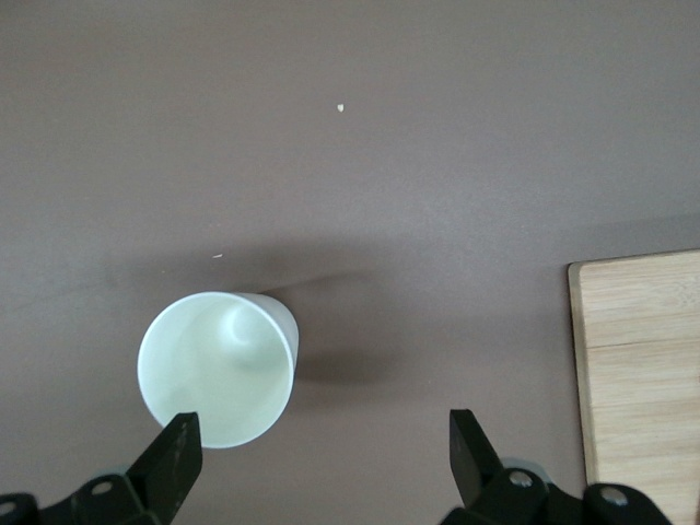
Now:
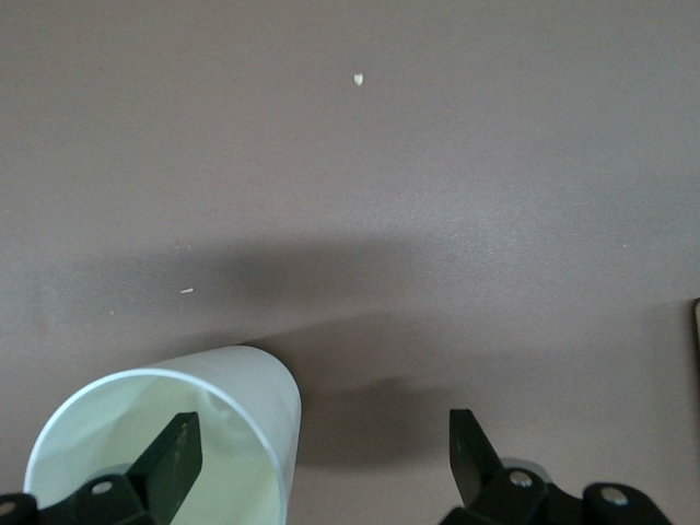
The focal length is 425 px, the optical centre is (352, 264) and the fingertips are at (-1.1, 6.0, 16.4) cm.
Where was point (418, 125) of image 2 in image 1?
[382, 140]
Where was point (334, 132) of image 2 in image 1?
[323, 146]
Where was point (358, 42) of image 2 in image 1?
[340, 80]
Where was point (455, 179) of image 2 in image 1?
[407, 179]
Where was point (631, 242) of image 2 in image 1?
[527, 224]
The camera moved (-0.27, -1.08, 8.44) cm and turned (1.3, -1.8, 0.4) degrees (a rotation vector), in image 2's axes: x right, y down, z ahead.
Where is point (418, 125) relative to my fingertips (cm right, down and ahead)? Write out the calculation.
In image 1: (382, 140)
Lens distortion: small
Corrected for the turn = (382, 140) rotated by (-1.3, 1.8, -0.4) degrees = (394, 150)
Shift in y = 150 − 125 = 25 px
Pixels from centre = 150 − 264 = -114 px
Depth = (focal length × move down − pixels from centre × move ahead) / shift = (425 × (-1.08) − (-114) × 8.44) / 25 = (-459 − (-962.16)) / 25 = 503.16 / 25 = 20.1 cm
Right of the camera = (x − centre x) × depth / focal length = (418 − 352) × 20.1 / 425 = 3.1 cm
Down from the camera = (y − centre y) × depth / focal length = (125 − 264) × 20.1 / 425 = -6.6 cm
Offset = (right, down, depth) − fingertips = (3.1, -6.6, 20.1) − (-1.1, 6.0, 16.4) = (4.2, -12.6, 3.7) cm
Between the fingers? no
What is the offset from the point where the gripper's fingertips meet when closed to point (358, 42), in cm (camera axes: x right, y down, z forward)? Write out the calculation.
In image 1: (340, 80)
Lens distortion: small
Corrected for the turn = (340, 80) rotated by (-1.3, 1.8, -0.4) degrees = (352, 91)
Shift in y = 91 − 42 = 49 px
Pixels from centre = 91 − 264 = -173 px
Depth = (focal length × move down − pixels from centre × move ahead) / shift = (425 × (-1.08) − (-173) × 8.44) / 49 = (-459 − (-1460.12)) / 49 = 1001.12 / 49 = 20.4 cm
Right of the camera = (x − centre x) × depth / focal length = (358 − 352) × 20.4 / 425 = 0.3 cm
Down from the camera = (y − centre y) × depth / focal length = (42 − 264) × 20.4 / 425 = -10.7 cm
Offset = (right, down, depth) − fingertips = (0.3, -10.7, 20.4) − (-1.1, 6.0, 16.4) = (1.4, -16.7, 4.0) cm
Between the fingers? no
